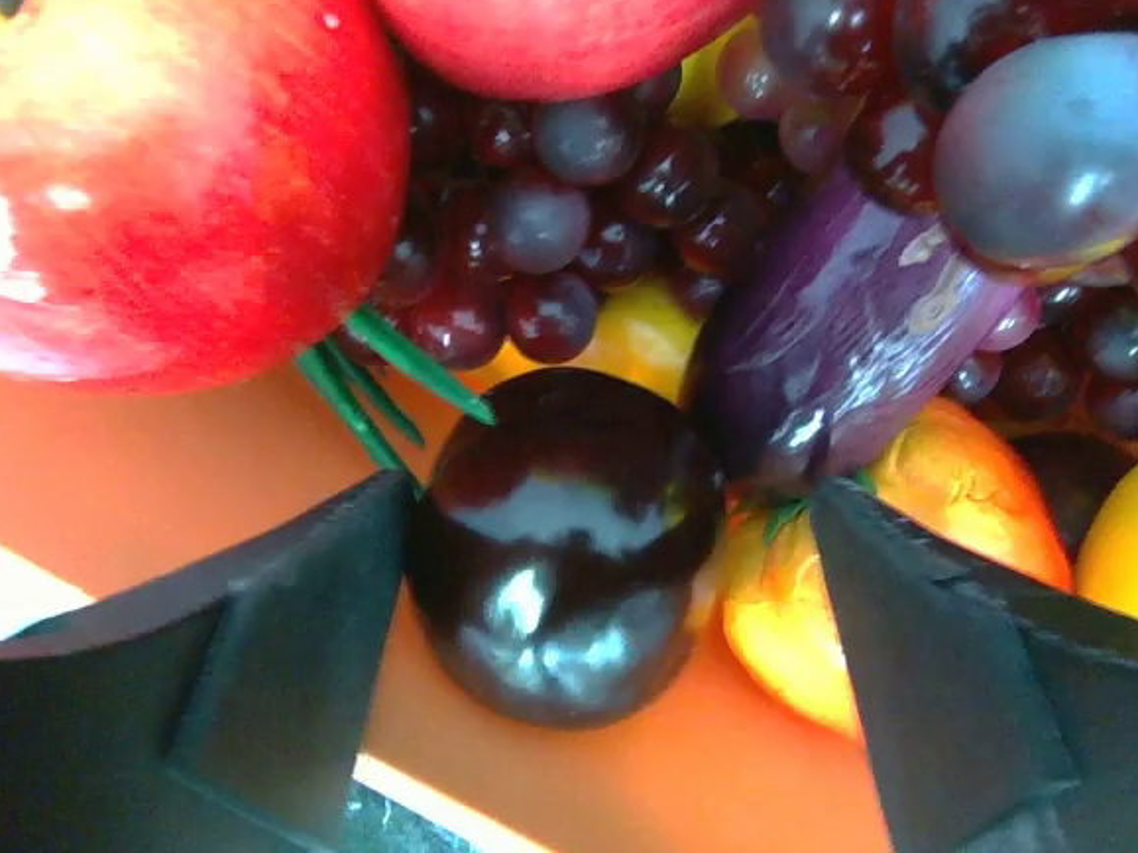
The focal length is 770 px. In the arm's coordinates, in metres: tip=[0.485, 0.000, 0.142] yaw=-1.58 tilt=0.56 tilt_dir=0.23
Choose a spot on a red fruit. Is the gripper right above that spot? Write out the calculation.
Red fruit: pixel (523, 2)
Going straight down, the gripper lands at: (614, 487)
Offset right in the image: about -0.007 m
Offset up in the image: about 0.080 m
Image right, in the arm's axes = (cos(yaw), sin(yaw)) = (cos(-1.58), sin(-1.58)) = (-0.009, -1.000)
Image up, in the arm's axes = (-sin(yaw), cos(yaw)) = (1.000, -0.009)
Move = offset right * image right + offset up * image up = -0.007 * (-0.009, -1.000) + 0.080 * (1.000, -0.009) = (0.080, 0.006) m
Target = tip + move = (0.485, 0.000) + (0.080, 0.006) = (0.565, 0.006) m
Distance to move = sqrt(0.080^2 + 0.006^2) = 0.080 m
Lined up (within 0.02 m)? 0.080 >= 0.02, so no
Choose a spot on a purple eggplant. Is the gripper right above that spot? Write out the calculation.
Purple eggplant: pixel (859, 313)
Going straight down, the gripper lands at: (614, 487)
Offset right in the image: about 0.042 m
Offset up in the image: about 0.037 m
Image right, in the arm's axes = (cos(yaw), sin(yaw)) = (cos(-1.58), sin(-1.58)) = (-0.009, -1.000)
Image up, in the arm's axes = (-sin(yaw), cos(yaw)) = (1.000, -0.009)
Move = offset right * image right + offset up * image up = 0.042 * (-0.009, -1.000) + 0.037 * (1.000, -0.009) = (0.037, -0.042) m
Target = tip + move = (0.485, 0.000) + (0.037, -0.042) = (0.522, -0.042) m
Distance to move = sqrt(0.037^2 + (-0.042)^2) = 0.056 m
Lined up (within 0.02 m)? 0.056 >= 0.02, so no
